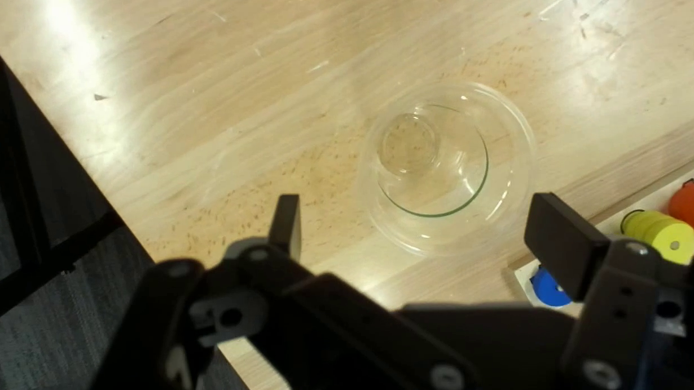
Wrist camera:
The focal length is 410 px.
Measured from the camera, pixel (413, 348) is 0.072 m away.
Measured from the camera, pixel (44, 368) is 1.378 m away.
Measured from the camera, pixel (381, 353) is 0.072 m away.
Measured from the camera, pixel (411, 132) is 0.323 m away.
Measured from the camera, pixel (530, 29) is 0.309 m away.
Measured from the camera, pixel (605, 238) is 0.127 m away.
